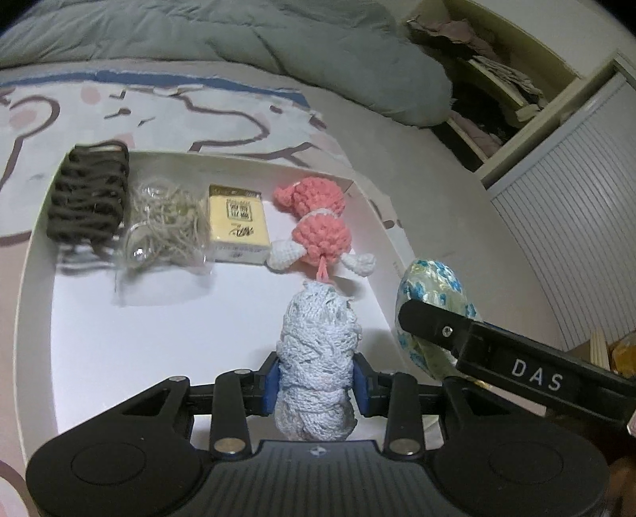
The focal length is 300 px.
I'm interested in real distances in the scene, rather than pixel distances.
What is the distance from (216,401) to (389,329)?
9.86 inches

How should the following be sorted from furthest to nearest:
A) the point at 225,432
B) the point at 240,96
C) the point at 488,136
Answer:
the point at 488,136 → the point at 240,96 → the point at 225,432

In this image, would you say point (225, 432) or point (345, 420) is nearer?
point (225, 432)

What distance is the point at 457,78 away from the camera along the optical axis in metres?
0.965

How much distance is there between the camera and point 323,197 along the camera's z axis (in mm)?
294

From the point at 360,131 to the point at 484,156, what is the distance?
0.573 meters

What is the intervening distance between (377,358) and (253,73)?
61.6 centimetres

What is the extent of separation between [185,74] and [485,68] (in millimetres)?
1052

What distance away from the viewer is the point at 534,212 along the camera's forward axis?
0.780 metres

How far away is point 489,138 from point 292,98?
0.839 m

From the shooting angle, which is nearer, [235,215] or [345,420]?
[345,420]

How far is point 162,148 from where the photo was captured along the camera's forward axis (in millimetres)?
272

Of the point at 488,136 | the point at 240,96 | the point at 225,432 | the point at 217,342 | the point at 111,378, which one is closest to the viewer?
the point at 225,432

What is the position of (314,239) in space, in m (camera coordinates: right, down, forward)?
(-0.003, -0.045, 0.258)

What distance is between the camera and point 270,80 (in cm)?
51.9

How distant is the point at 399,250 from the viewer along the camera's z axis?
361 mm

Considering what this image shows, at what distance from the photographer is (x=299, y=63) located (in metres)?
0.563

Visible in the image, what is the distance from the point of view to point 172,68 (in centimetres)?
38.2

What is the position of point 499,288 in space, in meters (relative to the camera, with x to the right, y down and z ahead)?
(0.404, -0.005, 0.572)

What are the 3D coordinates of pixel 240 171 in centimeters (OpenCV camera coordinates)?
(-7.7, -11.9, 27.1)

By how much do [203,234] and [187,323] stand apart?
0.070 m

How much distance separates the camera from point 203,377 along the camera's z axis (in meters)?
0.190

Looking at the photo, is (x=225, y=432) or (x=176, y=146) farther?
(x=176, y=146)
